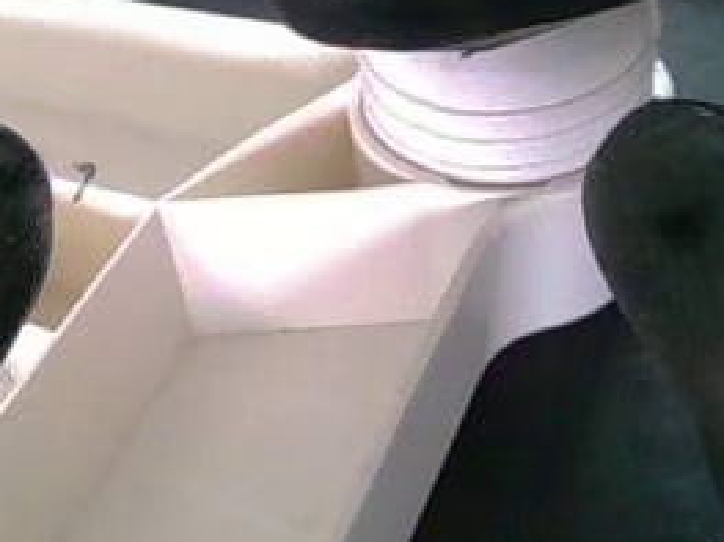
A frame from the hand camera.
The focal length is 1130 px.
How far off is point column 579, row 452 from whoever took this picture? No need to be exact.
21 cm.
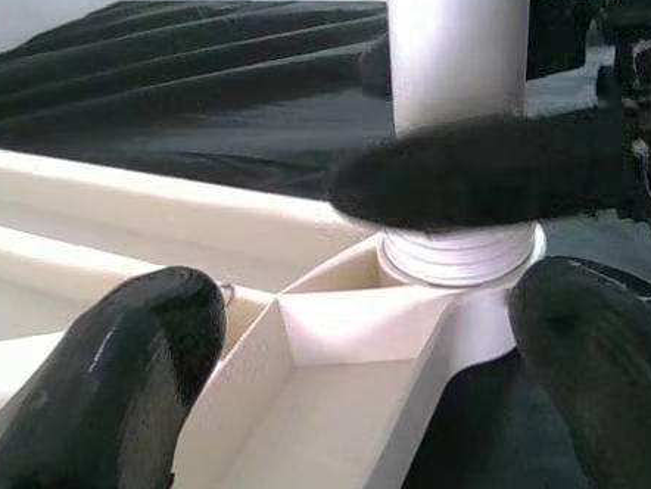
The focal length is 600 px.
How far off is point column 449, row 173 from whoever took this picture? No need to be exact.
14 cm.
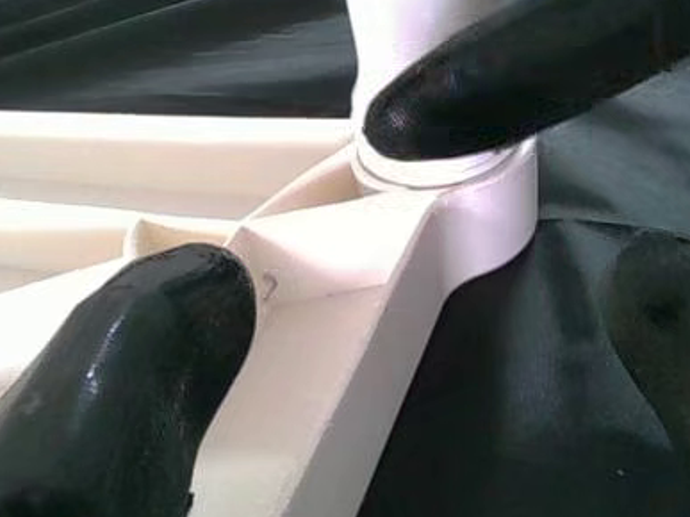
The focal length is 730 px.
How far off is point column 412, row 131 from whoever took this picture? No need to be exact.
17 cm.
